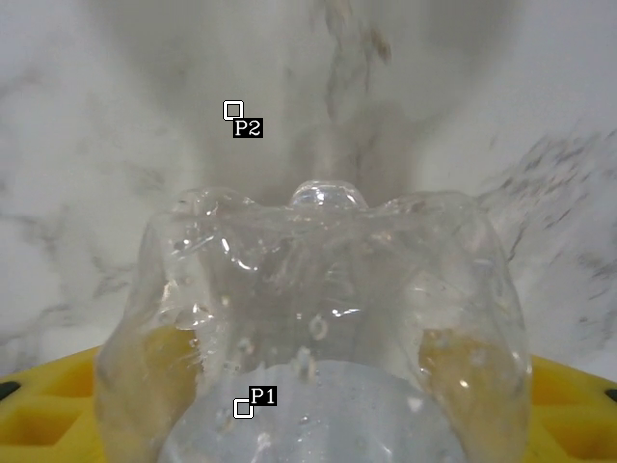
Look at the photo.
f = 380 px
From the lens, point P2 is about 0.105 meters away.
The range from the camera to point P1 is 0.055 meters.
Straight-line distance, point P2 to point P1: 0.079 meters.
